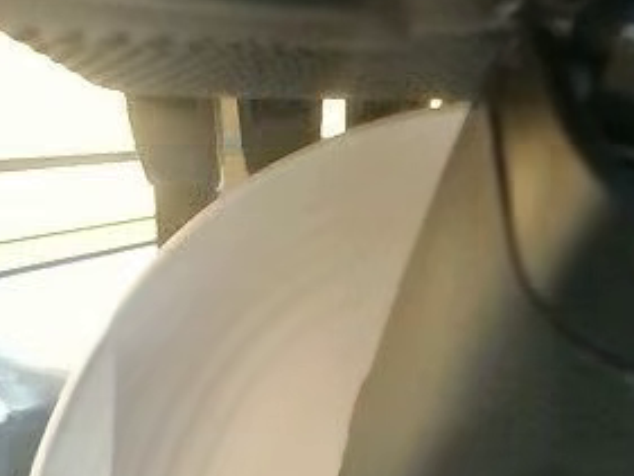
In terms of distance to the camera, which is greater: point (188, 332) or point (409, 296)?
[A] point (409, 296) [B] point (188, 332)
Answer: B
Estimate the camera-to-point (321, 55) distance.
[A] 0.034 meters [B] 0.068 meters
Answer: B
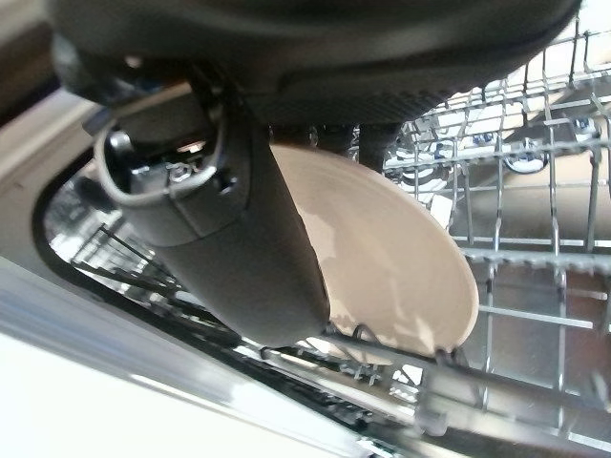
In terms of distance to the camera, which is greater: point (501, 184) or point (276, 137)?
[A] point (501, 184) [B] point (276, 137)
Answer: A
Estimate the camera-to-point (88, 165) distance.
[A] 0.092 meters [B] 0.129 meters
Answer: B
